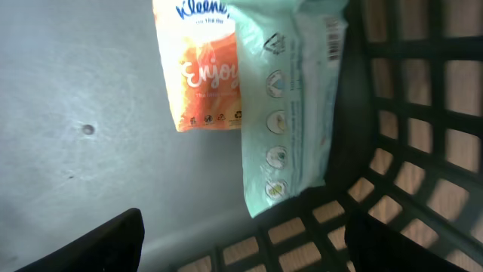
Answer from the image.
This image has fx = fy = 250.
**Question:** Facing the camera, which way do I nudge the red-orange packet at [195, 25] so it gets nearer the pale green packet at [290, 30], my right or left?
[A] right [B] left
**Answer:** [B]

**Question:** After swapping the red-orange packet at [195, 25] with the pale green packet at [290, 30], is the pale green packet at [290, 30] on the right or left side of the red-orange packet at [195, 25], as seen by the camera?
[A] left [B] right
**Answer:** [A]

